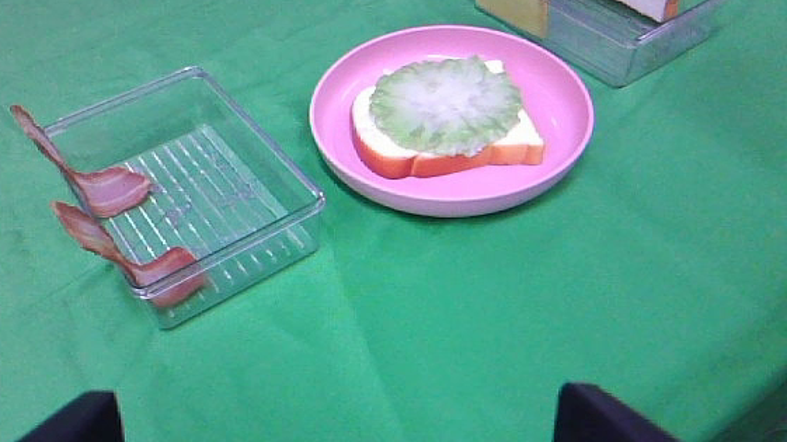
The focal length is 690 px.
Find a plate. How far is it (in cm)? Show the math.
Position in the image: (554, 94)
Endpoints: (310, 121), (592, 121)
Size in pixels = 592 - 310 = 282 px
Physical size ≈ 20.7 cm
Depth = focal length * physical size / size in pixels = 690 * 20.7 / 282 = 50.6 cm
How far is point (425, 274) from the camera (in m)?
0.459
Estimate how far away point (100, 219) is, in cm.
51.0
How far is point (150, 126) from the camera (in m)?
0.553
